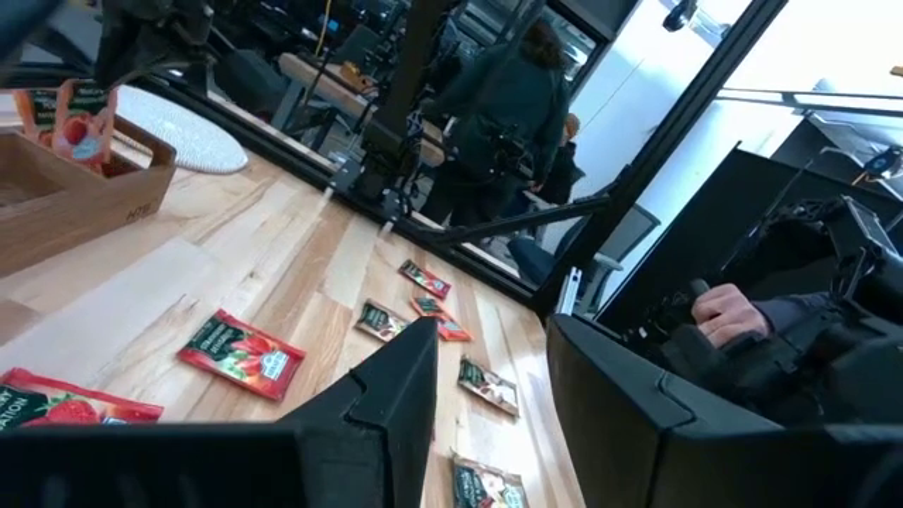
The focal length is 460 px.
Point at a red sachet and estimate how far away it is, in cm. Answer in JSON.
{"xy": [233, 350], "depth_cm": 32.9}
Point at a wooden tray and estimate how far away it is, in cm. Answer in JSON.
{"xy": [67, 205], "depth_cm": 29.7}
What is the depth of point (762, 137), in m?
3.183
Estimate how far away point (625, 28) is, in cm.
347.2
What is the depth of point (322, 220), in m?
0.629
